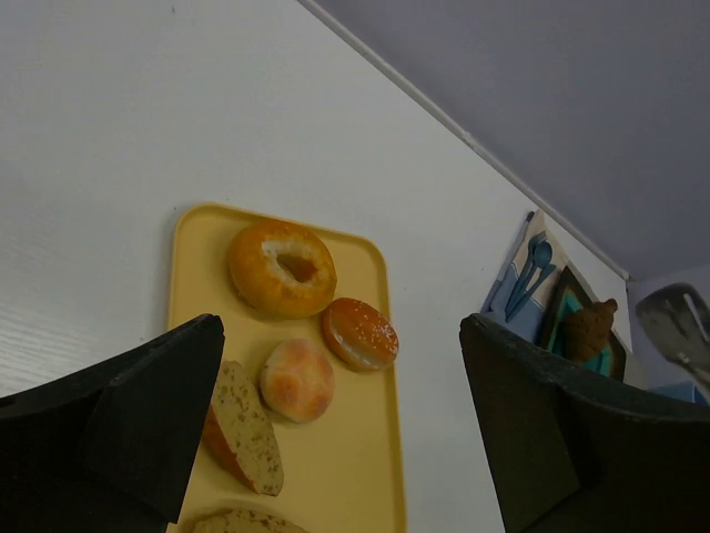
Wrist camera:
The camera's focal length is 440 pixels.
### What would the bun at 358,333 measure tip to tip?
7.8 cm, roughly.

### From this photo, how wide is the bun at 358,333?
Close to 5.5 cm.

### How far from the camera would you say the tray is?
The tray sits about 37.8 cm away.

